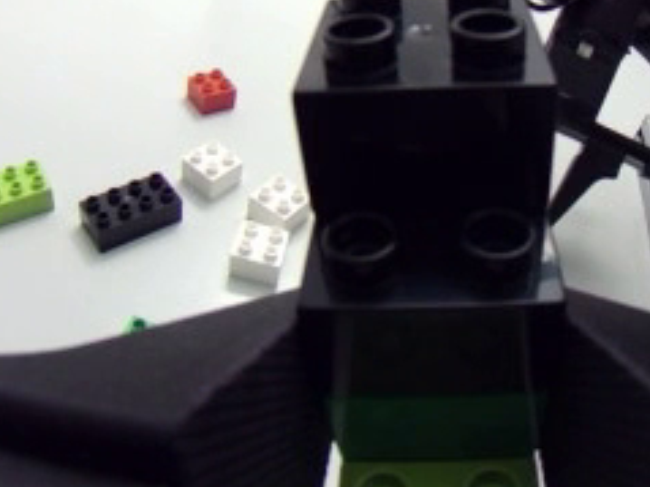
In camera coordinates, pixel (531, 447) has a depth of 0.091m.
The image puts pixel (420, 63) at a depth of 0.081m.
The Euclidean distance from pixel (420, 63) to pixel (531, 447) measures 0.062m.
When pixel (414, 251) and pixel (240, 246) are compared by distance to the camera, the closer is pixel (414, 251).
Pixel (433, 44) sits 0.083m from the camera.
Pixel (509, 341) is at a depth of 0.075m.
